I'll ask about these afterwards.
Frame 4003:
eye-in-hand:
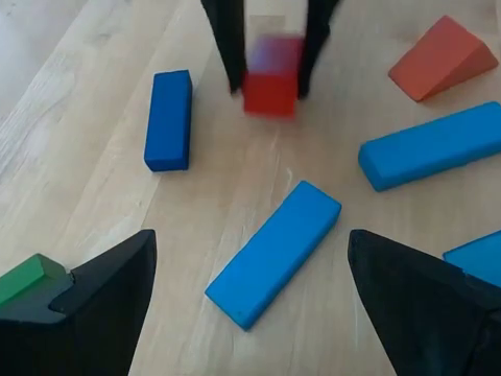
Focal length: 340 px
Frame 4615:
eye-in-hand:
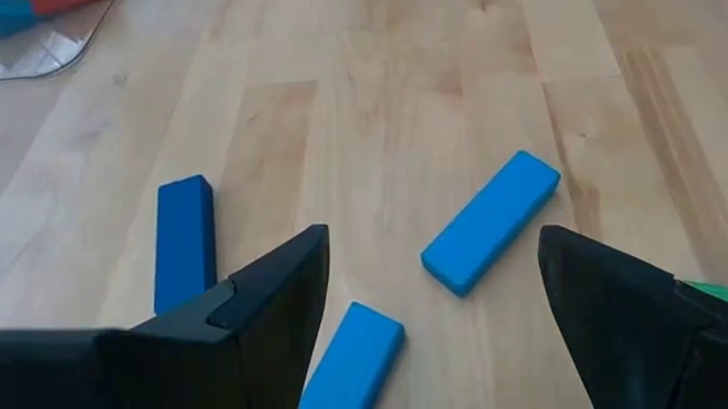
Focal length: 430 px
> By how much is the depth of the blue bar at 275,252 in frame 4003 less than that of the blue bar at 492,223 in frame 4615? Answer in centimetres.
3.3 centimeters
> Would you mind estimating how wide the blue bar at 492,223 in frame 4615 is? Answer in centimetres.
2.6 centimeters
